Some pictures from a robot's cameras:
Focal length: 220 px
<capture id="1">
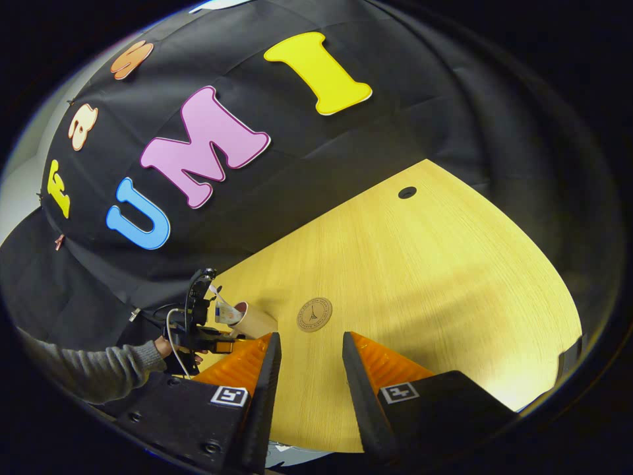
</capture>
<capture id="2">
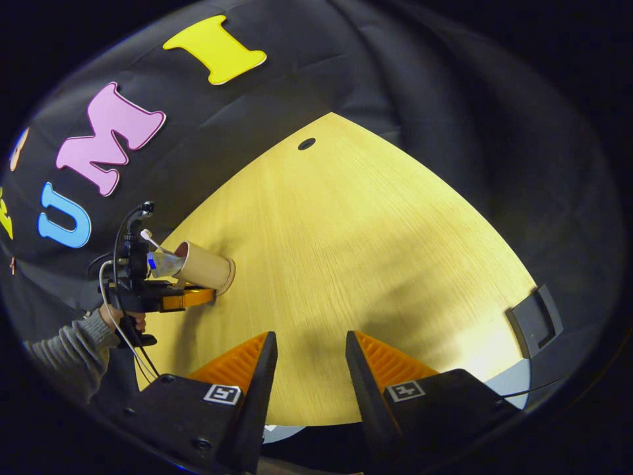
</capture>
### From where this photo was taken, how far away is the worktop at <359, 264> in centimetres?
27.0 cm.

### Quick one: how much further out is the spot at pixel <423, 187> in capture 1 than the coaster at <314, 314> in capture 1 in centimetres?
7.7 cm.

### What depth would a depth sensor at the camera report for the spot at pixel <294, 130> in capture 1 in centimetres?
50.3 cm.

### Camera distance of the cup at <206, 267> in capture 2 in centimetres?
34.0 cm.

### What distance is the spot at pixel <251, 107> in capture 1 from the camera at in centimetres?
44.0 cm.

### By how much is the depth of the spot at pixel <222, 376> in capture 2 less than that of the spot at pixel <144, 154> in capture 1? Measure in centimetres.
38.2 cm.

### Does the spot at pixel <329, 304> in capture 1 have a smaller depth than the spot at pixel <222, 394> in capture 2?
No.

